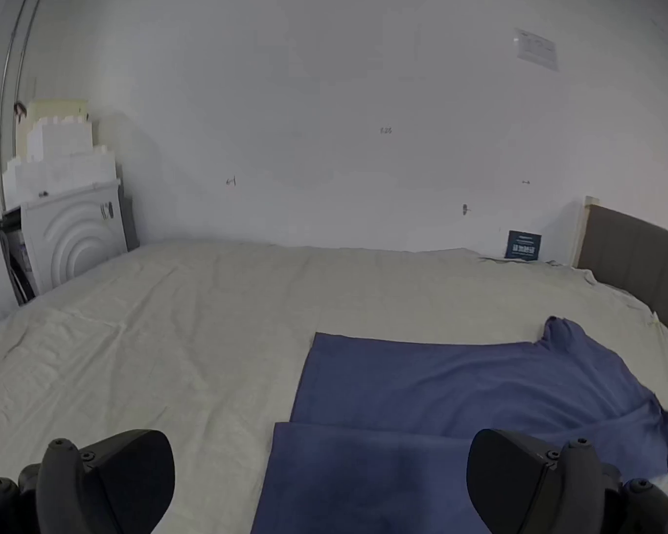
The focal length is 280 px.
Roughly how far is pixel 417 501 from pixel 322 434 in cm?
13.5

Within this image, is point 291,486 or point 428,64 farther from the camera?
point 428,64

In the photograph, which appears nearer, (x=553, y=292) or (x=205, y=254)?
(x=553, y=292)

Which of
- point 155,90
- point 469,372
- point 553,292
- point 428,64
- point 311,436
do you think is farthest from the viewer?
point 155,90

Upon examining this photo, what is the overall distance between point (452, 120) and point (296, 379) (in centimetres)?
106.5

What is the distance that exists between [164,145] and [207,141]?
25.3 cm

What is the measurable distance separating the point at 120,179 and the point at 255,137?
0.826m

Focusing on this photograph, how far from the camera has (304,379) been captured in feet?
1.221

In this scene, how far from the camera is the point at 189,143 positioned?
108.0 cm

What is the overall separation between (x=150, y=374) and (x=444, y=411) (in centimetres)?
44.1

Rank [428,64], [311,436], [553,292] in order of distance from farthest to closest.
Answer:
1. [428,64]
2. [553,292]
3. [311,436]

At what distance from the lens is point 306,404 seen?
33.0cm

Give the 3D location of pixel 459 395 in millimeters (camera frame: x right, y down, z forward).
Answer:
(180, 176, 336)

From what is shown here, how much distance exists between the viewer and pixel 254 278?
72.7 centimetres

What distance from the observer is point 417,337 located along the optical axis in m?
0.483

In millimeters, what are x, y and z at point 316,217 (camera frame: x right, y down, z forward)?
(-69, -204, 1133)

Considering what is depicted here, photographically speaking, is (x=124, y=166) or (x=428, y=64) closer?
(x=428, y=64)

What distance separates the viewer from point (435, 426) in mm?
291

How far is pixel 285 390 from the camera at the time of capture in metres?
0.351

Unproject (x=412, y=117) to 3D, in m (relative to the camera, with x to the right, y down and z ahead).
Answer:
(0.303, -0.584, 0.956)

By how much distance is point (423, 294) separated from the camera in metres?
0.652

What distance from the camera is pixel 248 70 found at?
94.8 centimetres

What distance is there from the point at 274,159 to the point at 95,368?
0.971 metres
